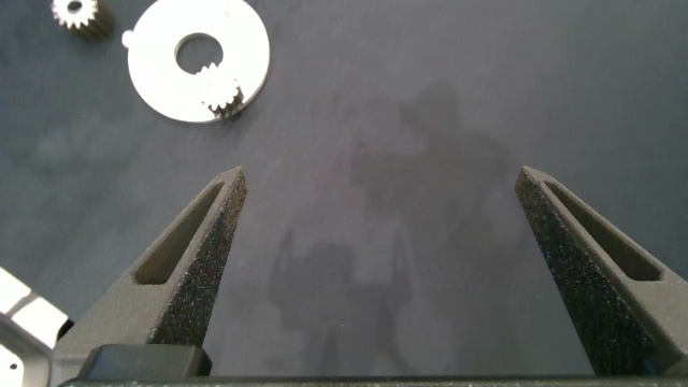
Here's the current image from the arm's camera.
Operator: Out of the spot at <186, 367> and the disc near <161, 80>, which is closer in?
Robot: spot at <186, 367>
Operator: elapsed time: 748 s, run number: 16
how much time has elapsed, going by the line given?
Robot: the elapsed time is 748 s.
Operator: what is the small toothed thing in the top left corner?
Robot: a small gear
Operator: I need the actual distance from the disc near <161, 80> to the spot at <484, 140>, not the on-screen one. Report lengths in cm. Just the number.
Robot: 32.9
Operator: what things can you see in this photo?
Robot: there's a dark surface with some small toothed parts and a flat ring-shaped piece on it, plus the gripper's two fingers.
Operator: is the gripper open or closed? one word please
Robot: open
